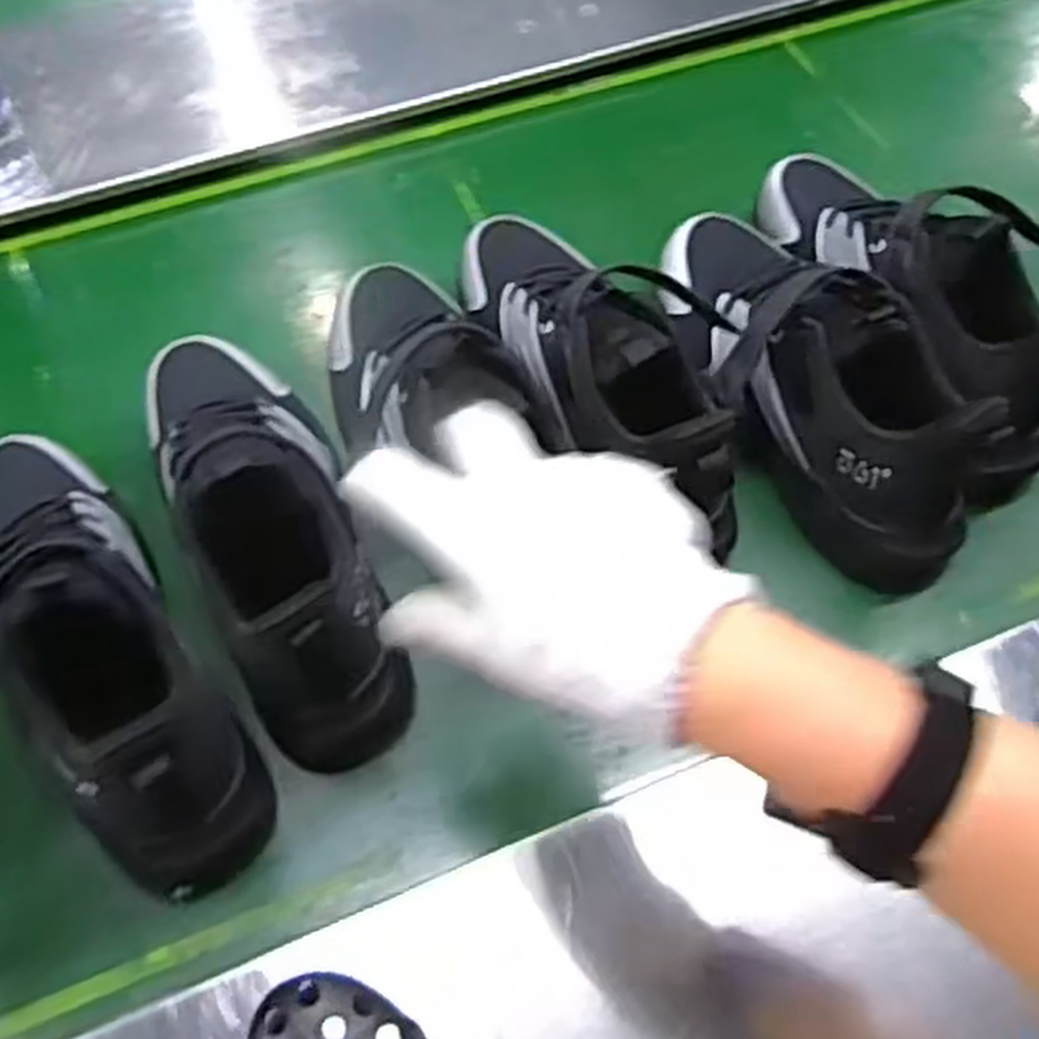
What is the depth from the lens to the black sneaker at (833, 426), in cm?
61.6
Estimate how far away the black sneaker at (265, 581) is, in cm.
54.8
